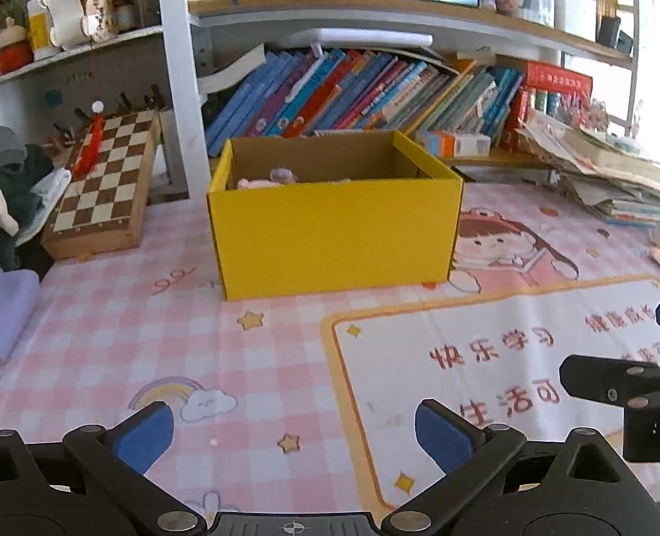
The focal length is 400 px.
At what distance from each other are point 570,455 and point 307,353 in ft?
0.898

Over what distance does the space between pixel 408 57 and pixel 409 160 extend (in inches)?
12.20

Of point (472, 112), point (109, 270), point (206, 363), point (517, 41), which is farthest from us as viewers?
point (517, 41)

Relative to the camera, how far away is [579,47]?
0.679 meters

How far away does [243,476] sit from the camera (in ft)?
0.762

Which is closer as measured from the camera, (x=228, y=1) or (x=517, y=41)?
(x=228, y=1)

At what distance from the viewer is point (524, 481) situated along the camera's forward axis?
8.0 centimetres

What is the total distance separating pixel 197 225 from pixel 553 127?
72.1 cm

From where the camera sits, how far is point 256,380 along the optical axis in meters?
0.306

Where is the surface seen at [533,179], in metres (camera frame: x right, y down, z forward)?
(0.429, -0.194, 0.750)

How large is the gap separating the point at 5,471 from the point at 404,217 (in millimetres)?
358

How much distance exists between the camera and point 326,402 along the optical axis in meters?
0.289

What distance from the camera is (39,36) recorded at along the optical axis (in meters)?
0.469

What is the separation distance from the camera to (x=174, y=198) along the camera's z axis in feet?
2.268

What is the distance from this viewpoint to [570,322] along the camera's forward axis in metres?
0.366

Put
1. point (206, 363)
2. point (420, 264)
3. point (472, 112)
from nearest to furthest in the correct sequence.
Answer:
point (206, 363) → point (420, 264) → point (472, 112)

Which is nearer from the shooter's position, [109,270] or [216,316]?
[216,316]

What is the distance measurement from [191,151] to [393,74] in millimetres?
387

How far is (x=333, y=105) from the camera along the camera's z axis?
68.7cm

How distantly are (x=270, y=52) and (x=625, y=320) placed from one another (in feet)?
2.207

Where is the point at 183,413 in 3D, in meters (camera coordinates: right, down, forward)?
(-0.112, 0.111, 0.275)

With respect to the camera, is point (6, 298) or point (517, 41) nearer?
point (6, 298)

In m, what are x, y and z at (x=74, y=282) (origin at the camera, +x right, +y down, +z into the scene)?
(-0.321, 0.012, 0.430)
